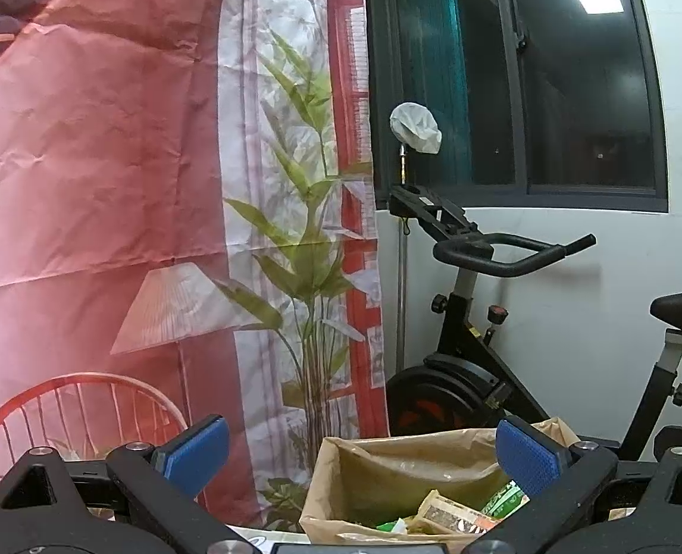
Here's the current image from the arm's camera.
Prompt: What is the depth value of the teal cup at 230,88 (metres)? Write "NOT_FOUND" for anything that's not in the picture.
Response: NOT_FOUND

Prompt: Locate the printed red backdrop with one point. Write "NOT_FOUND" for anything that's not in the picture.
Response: 72,181

